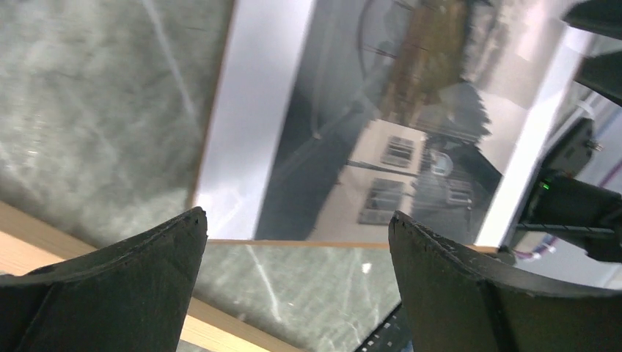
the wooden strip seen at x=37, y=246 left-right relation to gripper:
left
